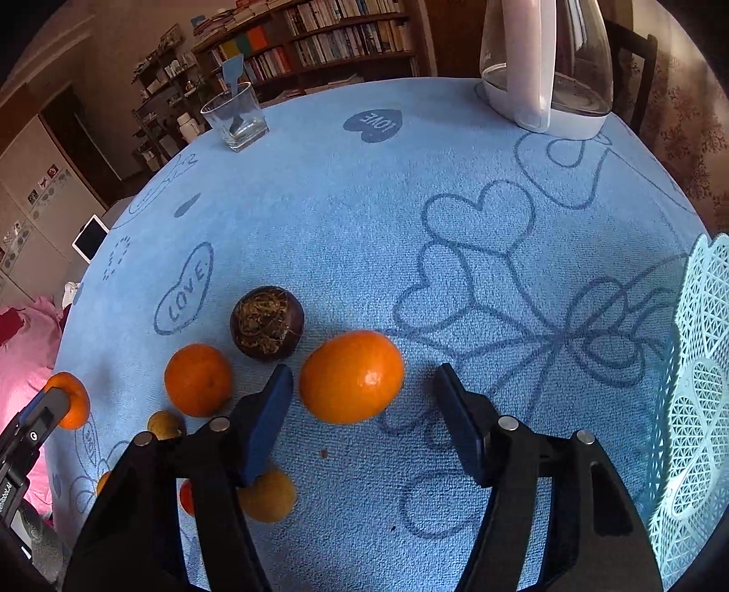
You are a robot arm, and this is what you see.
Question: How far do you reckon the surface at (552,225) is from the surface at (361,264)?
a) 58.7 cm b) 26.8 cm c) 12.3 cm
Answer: c

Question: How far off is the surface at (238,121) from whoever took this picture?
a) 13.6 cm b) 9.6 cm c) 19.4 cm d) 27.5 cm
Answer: d

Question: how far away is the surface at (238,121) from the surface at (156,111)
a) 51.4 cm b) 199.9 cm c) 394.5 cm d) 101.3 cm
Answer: b

